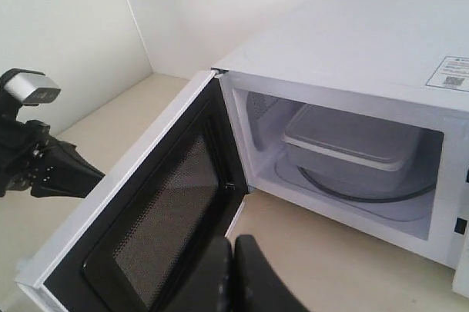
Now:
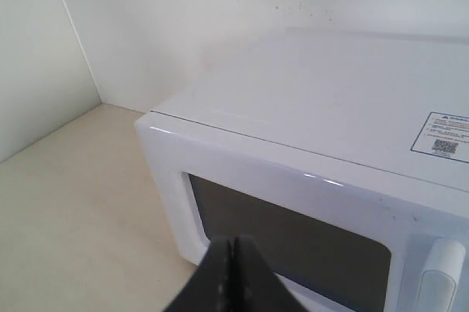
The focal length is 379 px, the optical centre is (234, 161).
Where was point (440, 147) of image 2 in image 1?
[450, 81]
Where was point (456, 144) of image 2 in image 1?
[463, 79]
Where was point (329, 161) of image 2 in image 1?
[359, 96]
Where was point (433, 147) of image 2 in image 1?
[444, 82]
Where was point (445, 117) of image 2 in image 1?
[457, 60]
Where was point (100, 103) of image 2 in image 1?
[151, 73]
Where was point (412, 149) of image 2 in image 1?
[427, 84]
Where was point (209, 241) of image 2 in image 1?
[258, 179]
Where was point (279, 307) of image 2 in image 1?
on the gripper
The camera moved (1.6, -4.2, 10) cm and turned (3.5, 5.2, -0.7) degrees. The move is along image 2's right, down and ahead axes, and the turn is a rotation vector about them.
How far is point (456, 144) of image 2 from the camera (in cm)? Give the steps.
In image 1: (463, 79)
Lens distortion: small
Corrected for the turn = (463, 79) rotated by (-3.5, -5.2, 0.7) degrees = (417, 109)
Parallax in x = 417 - 456 = -39 px
Pixels from centre = 417 - 234 = 183 px
Depth = (focal length * move right - pixels from centre * move ahead) / parallax = (379 * 1.6 - 183 * 10) / (-39) = (606.4 - 1830) / (-39) = -1223.6 / (-39) = 31.4 cm
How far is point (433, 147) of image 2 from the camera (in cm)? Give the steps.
In image 1: (444, 82)
Lens distortion: small
Corrected for the turn = (444, 82) rotated by (-3.5, -5.2, 0.7) degrees = (400, 111)
Parallax in y = 111 - 147 = -36 px
Pixels from centre = 111 - 161 = -50 px
Depth = (focal length * move down - pixels from centre * move ahead) / parallax = (379 * (-4.2) - (-50) * 10) / (-36) = (-1591.8 - (-500)) / (-36) = -1091.8 / (-36) = 30.3 cm
